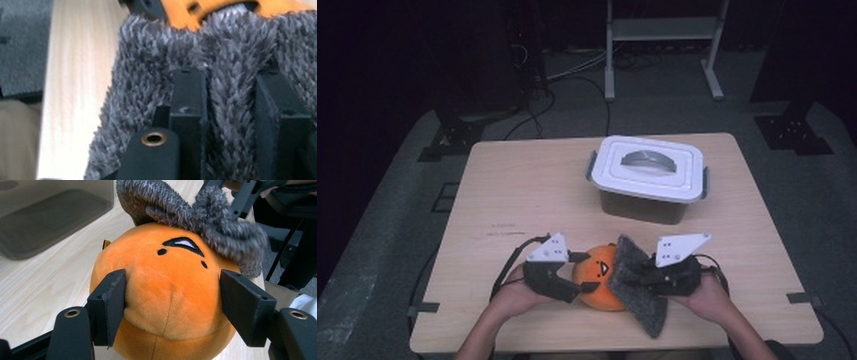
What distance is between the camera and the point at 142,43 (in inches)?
3.61

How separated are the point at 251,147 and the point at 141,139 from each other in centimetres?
3.4

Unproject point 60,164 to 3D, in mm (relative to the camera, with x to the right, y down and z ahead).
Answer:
(-60, 46, 205)

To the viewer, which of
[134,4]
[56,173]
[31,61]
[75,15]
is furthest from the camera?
[31,61]

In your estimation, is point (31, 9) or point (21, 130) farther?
point (31, 9)

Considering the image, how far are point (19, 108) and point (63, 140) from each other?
0.478ft

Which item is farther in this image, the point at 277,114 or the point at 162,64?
the point at 162,64

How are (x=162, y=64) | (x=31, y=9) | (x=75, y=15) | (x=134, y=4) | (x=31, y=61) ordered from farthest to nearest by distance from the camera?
(x=31, y=9)
(x=31, y=61)
(x=75, y=15)
(x=134, y=4)
(x=162, y=64)

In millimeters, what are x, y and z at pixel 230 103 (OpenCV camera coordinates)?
(20, 4, 86)

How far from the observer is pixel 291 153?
72 millimetres

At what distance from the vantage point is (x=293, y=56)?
0.089 metres

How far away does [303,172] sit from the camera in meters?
0.069

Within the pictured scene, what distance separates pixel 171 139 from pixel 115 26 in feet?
0.743

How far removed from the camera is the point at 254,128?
0.284 ft

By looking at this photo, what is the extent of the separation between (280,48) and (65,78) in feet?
0.631

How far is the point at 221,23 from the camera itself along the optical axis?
0.089 metres

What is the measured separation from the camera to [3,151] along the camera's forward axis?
302 mm

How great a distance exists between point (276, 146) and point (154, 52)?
4.2 cm

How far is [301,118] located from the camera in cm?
6.8

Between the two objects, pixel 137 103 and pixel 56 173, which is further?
pixel 56 173

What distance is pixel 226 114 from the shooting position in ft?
0.283

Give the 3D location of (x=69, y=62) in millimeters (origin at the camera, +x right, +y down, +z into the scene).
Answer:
(-71, -22, 259)
